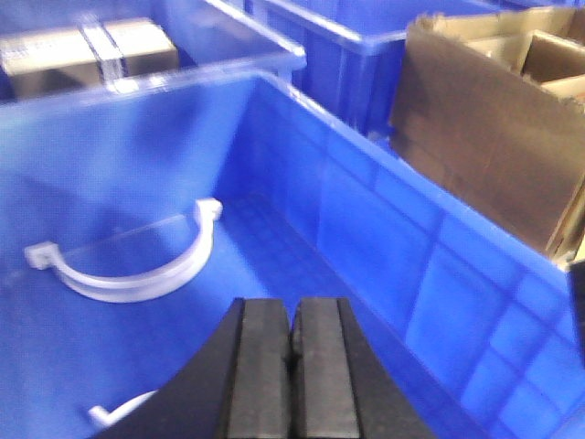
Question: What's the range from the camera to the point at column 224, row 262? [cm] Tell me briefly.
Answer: Looks like 46.0 cm.

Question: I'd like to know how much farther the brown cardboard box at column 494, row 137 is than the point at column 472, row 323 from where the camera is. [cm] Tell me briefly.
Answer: Approximately 17.9 cm.

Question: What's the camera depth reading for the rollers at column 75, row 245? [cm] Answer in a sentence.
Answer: I don't see any rollers in this image.

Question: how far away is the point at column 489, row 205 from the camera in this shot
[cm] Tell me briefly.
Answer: 53.1 cm, roughly.

